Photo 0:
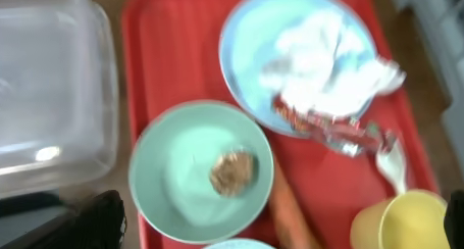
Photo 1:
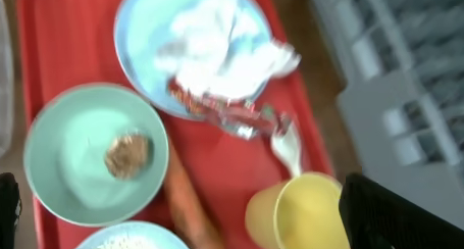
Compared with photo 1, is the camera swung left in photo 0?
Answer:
yes
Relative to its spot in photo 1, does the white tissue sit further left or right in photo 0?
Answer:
right
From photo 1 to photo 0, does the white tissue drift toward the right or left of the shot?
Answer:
right
